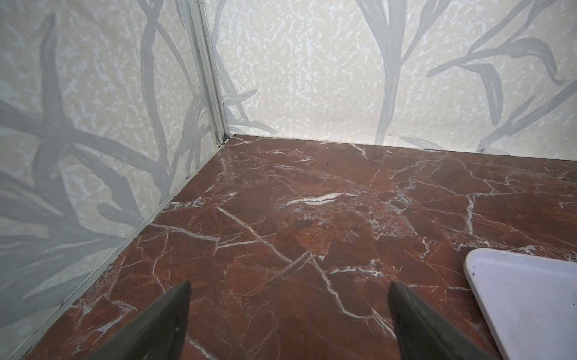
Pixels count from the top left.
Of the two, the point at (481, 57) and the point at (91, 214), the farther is the point at (481, 57).
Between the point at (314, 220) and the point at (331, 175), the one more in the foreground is the point at (314, 220).
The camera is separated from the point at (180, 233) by 263mm.
